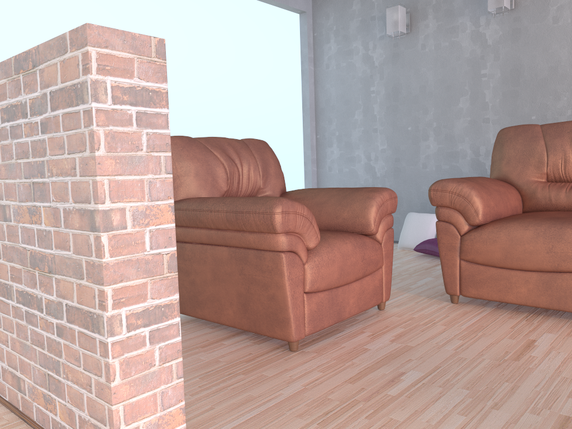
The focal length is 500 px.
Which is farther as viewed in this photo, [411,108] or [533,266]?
[411,108]

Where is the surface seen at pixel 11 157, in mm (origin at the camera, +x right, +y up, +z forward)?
(-773, 160, 1394)

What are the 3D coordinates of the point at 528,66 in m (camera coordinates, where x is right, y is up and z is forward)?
(1.87, 1.15, 3.83)

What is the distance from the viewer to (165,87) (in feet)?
3.97

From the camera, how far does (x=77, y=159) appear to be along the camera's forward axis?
1.14 m

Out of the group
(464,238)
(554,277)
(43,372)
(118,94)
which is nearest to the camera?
(118,94)

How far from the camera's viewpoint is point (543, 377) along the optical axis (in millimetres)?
1679

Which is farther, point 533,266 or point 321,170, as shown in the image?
point 321,170

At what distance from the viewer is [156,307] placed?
3.97 feet

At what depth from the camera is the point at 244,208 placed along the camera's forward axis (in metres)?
1.94

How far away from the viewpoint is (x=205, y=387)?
1.69 m

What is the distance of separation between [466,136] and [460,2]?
3.63 ft

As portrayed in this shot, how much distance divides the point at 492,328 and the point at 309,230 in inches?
37.5

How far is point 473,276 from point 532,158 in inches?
36.1

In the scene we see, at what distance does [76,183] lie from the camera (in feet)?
3.78

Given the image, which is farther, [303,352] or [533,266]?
[533,266]

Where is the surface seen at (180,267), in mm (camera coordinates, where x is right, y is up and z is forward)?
(-492, -249, 2314)

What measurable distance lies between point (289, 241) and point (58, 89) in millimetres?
995

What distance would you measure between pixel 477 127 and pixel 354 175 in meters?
1.29

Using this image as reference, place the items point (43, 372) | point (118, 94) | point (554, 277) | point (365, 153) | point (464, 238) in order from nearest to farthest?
point (118, 94), point (43, 372), point (554, 277), point (464, 238), point (365, 153)

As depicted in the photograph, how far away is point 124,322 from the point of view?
1.15m

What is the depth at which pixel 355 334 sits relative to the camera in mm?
2176

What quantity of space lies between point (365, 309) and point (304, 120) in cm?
322
